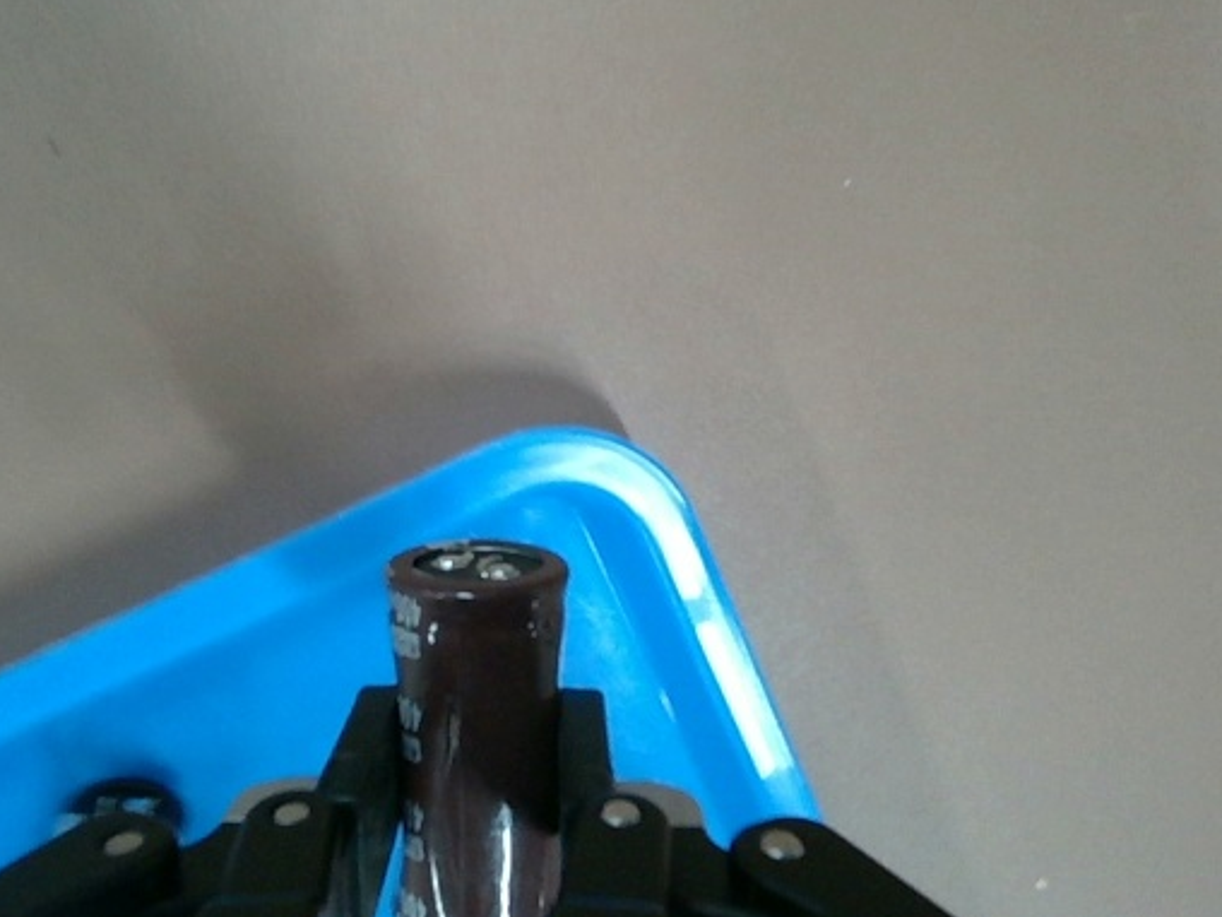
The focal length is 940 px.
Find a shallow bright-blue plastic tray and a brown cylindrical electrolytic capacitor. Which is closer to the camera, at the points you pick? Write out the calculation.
Shallow bright-blue plastic tray: at (217, 689), depth ≈ 24.3 cm
Brown cylindrical electrolytic capacitor: at (477, 612), depth ≈ 13.8 cm
Comparison: 13.8 < 24.3
Closer to the camera: brown cylindrical electrolytic capacitor
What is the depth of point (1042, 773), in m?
0.288
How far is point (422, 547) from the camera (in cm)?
15.7
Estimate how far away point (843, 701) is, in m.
0.272
